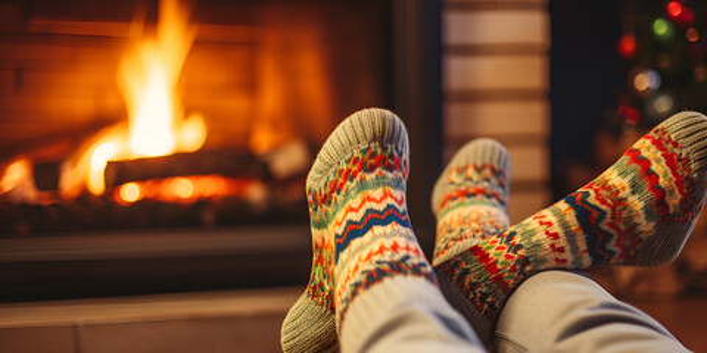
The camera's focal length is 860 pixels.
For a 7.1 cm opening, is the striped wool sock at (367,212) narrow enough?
Nope.
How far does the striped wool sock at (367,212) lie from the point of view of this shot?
The camera is 0.93 m from the striped wool sock at (367,212).
